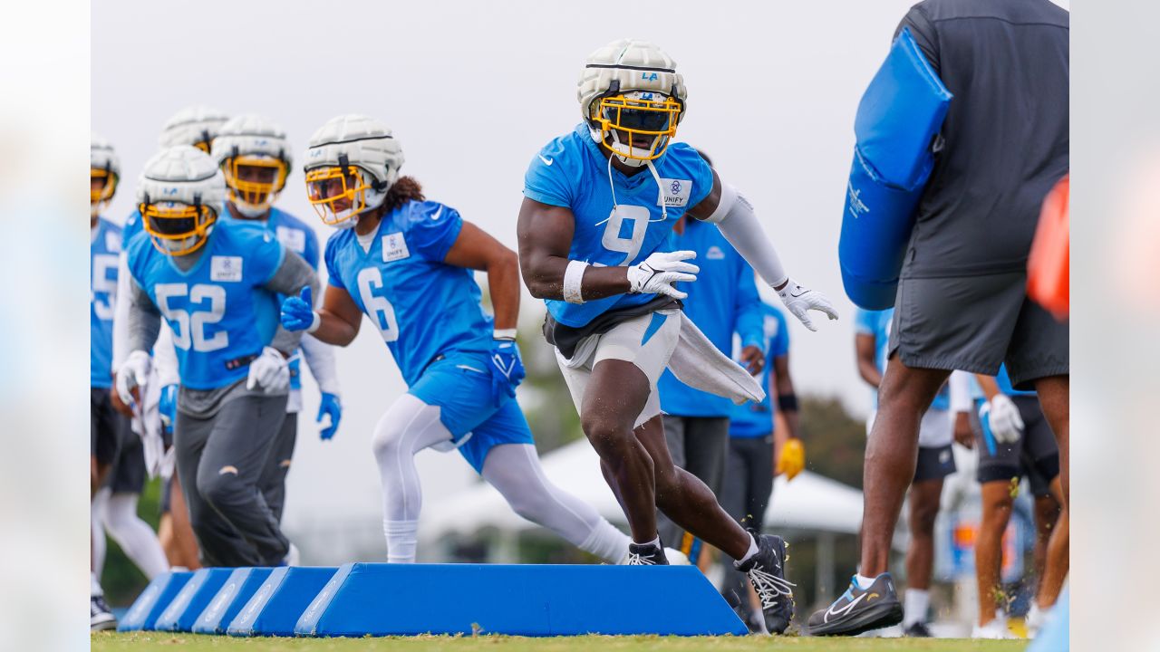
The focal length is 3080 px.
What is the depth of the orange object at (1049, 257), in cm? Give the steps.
Edge pixels: (1064, 176), (1063, 321)
Actual size: about 30.4 cm
Size in pixels = sqrt((1064 - 1063)^2 + (321 - 176)^2) = 145 px
Depth = focal length * actual size / size in pixels = 3080 * 30.4 / 145 = 645.7 cm
